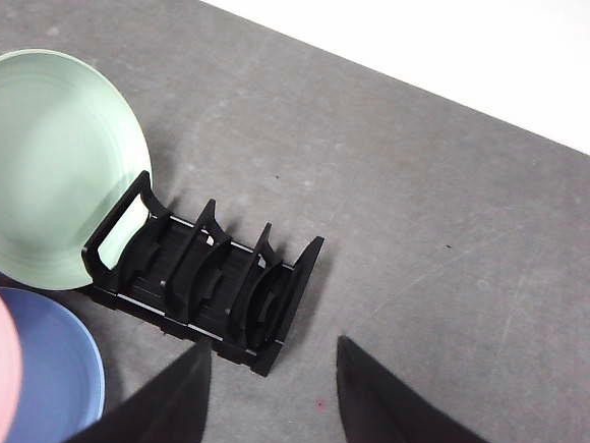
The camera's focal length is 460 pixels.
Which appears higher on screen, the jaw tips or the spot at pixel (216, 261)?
The spot at pixel (216, 261)

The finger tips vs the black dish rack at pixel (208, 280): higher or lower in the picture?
Lower

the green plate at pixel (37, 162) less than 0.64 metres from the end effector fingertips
Yes

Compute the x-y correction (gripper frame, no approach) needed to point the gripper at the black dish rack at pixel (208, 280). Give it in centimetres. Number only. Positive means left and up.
[+6.5, -12.8]

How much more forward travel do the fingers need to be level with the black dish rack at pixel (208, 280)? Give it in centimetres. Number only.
30.8

